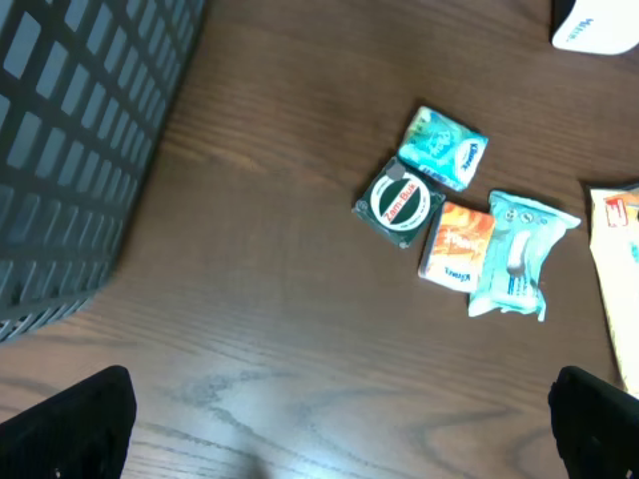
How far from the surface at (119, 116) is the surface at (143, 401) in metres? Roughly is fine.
Looks like 0.26 metres.
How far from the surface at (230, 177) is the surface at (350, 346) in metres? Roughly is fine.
Looks like 0.20 metres.
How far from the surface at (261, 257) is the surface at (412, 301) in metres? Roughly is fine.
Looks like 0.15 metres.
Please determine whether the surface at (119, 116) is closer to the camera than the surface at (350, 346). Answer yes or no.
yes
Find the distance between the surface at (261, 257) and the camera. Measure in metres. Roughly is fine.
I'd say 0.42 metres.
